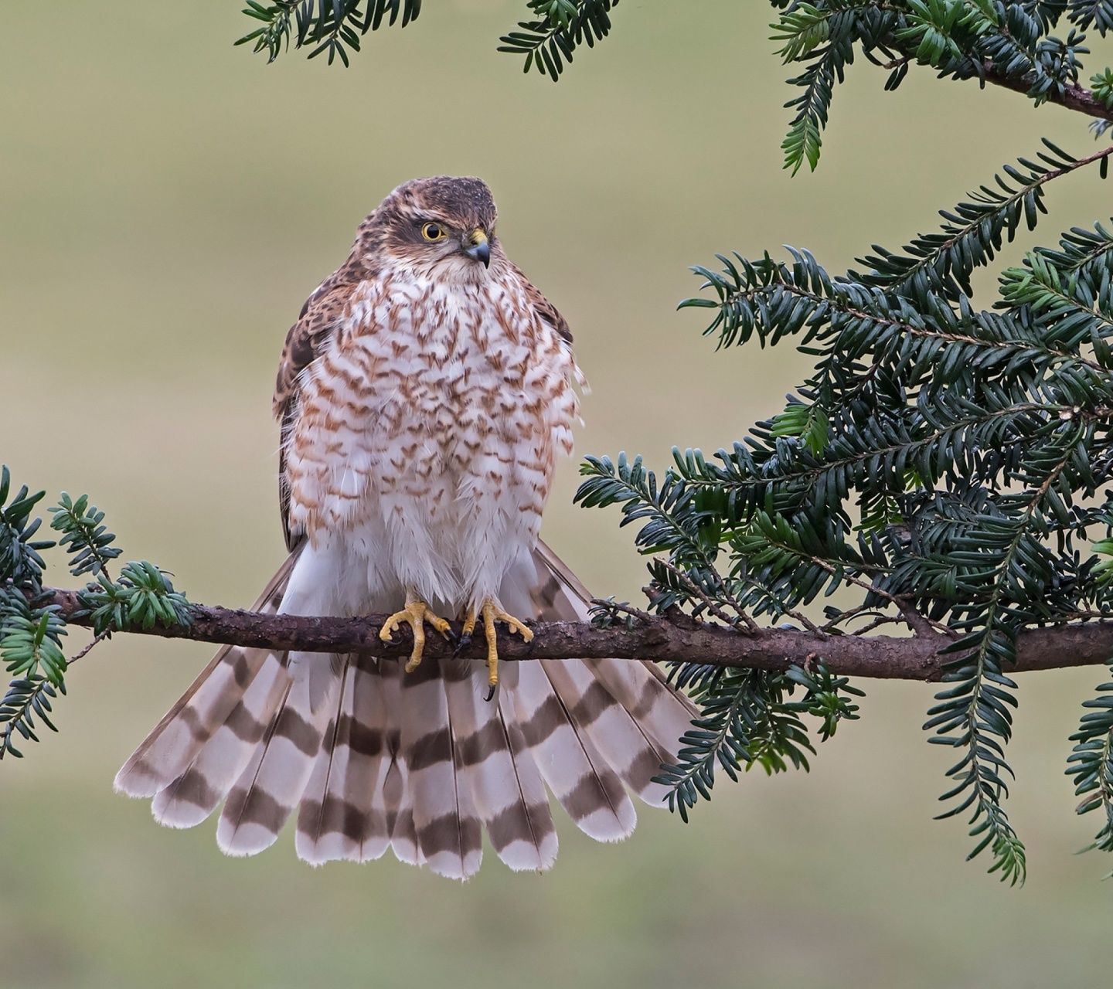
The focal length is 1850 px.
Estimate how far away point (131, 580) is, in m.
0.598
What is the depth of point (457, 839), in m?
0.848
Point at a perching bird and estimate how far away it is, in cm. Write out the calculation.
Position in the image: (422, 549)
Edges: (399, 855), (444, 177)
Span in pixels = sqrt((444 - 399)**2 + (855 - 177)**2) = 679 px
Physical span ~ 31.0 cm
Depth = focal length * physical span / span in pixels = 1850 * 31.0 / 679 = 84.5 cm
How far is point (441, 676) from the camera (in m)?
0.870
